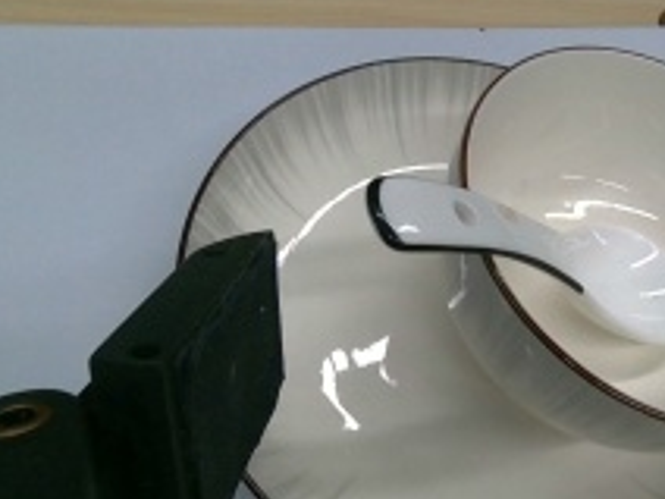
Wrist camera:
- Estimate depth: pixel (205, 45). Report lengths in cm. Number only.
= 27.6
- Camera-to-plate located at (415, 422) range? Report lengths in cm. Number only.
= 19.5
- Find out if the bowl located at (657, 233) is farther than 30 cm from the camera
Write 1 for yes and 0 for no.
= 0
